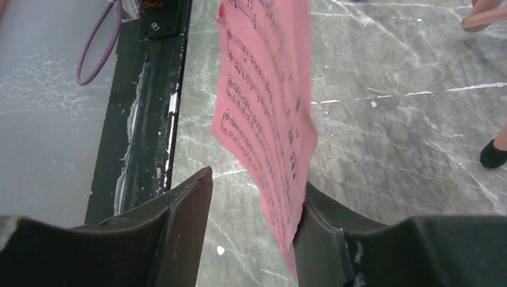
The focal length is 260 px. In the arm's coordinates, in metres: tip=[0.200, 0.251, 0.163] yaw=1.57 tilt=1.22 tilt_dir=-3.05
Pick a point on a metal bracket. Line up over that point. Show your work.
Metal bracket: pixel (159, 26)
Where the gripper would land: (286, 203)
Offset right in the image ≈ -0.195 m
Offset up in the image ≈ 0.284 m
Image right, in the arm's axes = (cos(yaw), sin(yaw)) = (cos(1.57), sin(1.57)) = (0.001, 1.000)
Image up, in the arm's axes = (-sin(yaw), cos(yaw)) = (-1.000, 0.001)
Move = offset right × image right + offset up × image up = -0.195 × (0.001, 1.000) + 0.284 × (-1.000, 0.001) = (-0.284, -0.195) m
Target = tip + move = (0.200, 0.251) + (-0.284, -0.195) = (-0.084, 0.056) m
Distance to move = √((-0.284)² + (-0.195)²) = 0.345 m
Lined up already (within 0.02 m)? 0.345 ≥ 0.02, so no
